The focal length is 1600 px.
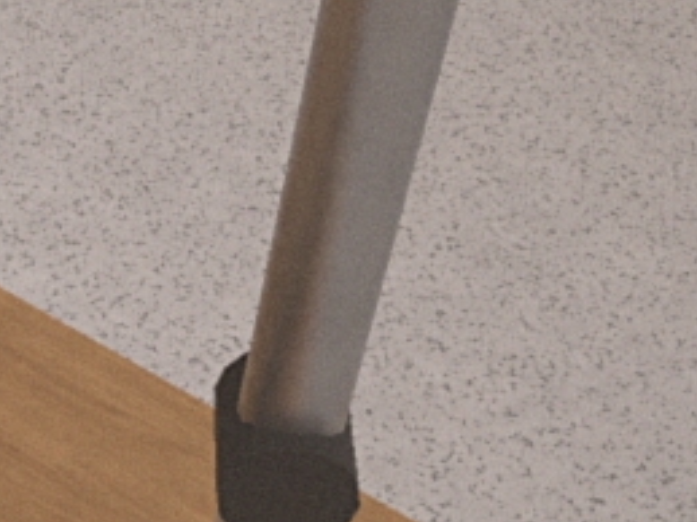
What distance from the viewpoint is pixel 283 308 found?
57.7 centimetres

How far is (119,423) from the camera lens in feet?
2.777

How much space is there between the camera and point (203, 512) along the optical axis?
80.8cm

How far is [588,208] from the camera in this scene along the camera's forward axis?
2.522 meters

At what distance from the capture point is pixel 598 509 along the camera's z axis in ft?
6.601

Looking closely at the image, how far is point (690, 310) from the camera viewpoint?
2.365 meters
